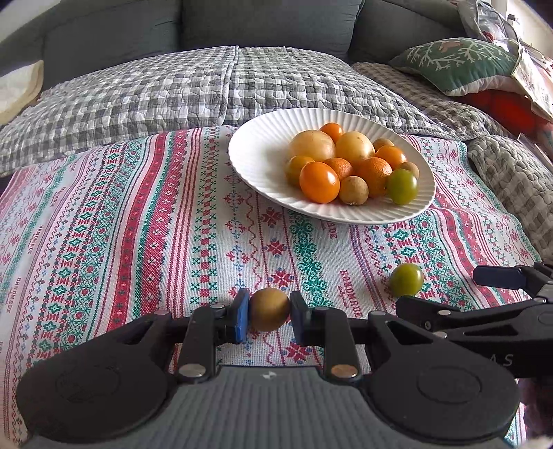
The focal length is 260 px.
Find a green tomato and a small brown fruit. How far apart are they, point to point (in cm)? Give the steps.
Green tomato: pixel (408, 278), depth ≈ 16.8 cm
Small brown fruit: pixel (354, 190), depth ≈ 20.4 cm
Gap in the image plane ≈ 7.5 cm
Depth gap = 20.4 − 16.8 = 3.6 cm
Distance = √(gap in the image plane² + depth gap²) = √(7.5² + 3.6²) = 8.3 cm
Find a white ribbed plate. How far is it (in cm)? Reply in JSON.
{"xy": [258, 149], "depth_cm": 26.1}
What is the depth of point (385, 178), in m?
0.207
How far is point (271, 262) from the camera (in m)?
0.199
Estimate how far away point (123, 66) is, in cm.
54.3
